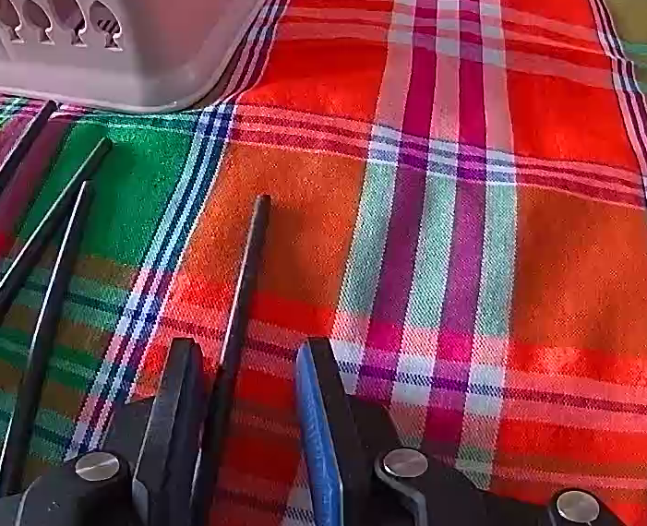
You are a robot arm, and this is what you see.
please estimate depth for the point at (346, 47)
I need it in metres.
The depth is 0.187 metres.
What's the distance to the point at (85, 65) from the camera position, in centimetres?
16.8 centimetres, roughly.
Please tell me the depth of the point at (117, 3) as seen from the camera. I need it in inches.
Roughly 5.6 inches.
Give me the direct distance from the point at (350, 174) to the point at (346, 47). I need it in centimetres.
I'd say 5.8 centimetres.
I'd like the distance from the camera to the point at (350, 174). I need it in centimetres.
15.7 centimetres, roughly.
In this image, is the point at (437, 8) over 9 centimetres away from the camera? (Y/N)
Y.
